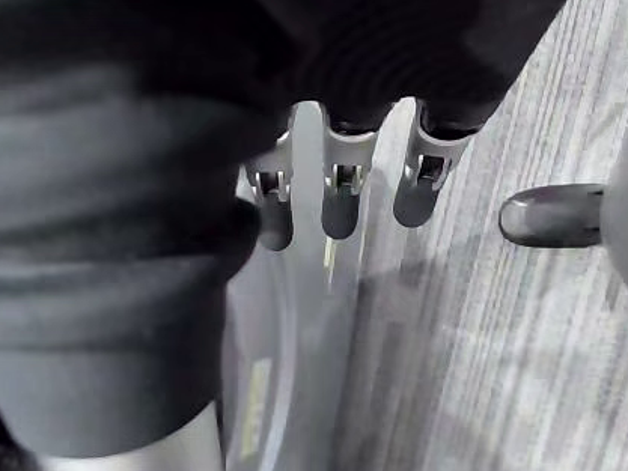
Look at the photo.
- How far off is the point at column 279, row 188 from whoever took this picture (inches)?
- Looks like 6 inches.
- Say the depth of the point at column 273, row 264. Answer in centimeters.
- I'd estimate 38 centimeters.
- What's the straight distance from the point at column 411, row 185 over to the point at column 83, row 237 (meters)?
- Roughly 0.12 meters in a straight line.
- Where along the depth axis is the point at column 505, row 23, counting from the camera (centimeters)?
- It's roughly 8 centimeters from the lens.
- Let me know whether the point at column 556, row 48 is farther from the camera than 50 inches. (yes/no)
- no
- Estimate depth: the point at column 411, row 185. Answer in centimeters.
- About 15 centimeters.
